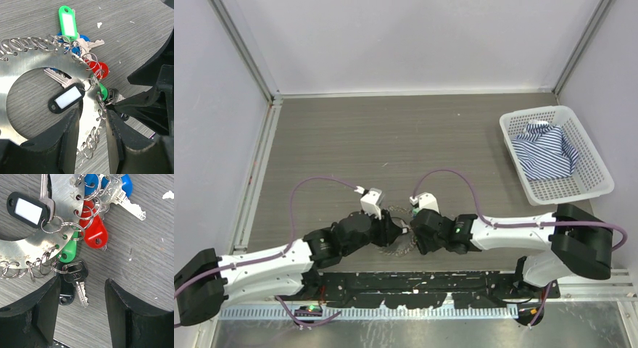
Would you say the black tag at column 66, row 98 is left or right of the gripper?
Pretty sure it's left.

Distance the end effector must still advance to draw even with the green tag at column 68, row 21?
Something like 12.8 cm.

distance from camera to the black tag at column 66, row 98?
20.5 cm.

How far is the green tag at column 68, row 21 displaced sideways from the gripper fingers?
That's 3.1 cm left.

